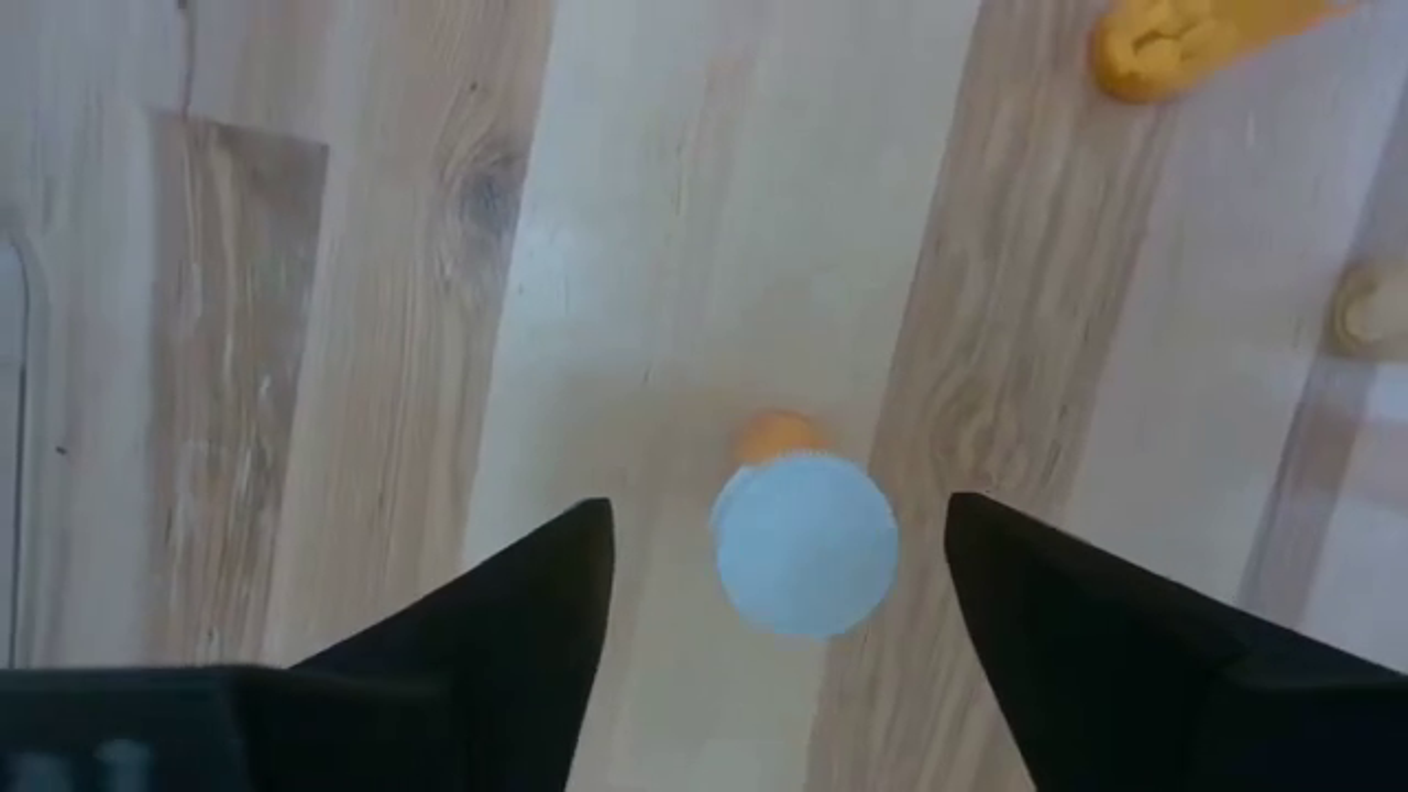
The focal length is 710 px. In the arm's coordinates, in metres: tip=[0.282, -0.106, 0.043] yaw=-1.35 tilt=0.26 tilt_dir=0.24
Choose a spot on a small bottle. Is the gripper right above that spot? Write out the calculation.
Small bottle: pixel (804, 515)
Spot straight below the gripper: (776, 527)
Offset right in the picture ≈ 0.003 m
Offset up in the picture ≈ 0.004 m
Picture right, in the arm's axes = (cos(yaw), sin(yaw)) = (cos(-1.35), sin(-1.35)) = (0.219, -0.976)
Picture up, in the arm's axes = (-sin(yaw), cos(yaw)) = (0.976, 0.219)
Move = offset right × picture right + offset up × picture up = 0.003 × (0.219, -0.976) + 0.004 × (0.976, 0.219) = (0.005, -0.002) m
Target = tip + move = (0.282, -0.106) + (0.005, -0.002) = (0.287, -0.108) m
Distance to move = √(0.005² + (-0.002)²) = 0.005 m
Lined up (within 0.02 m)? 0.005 < 0.02, so yes
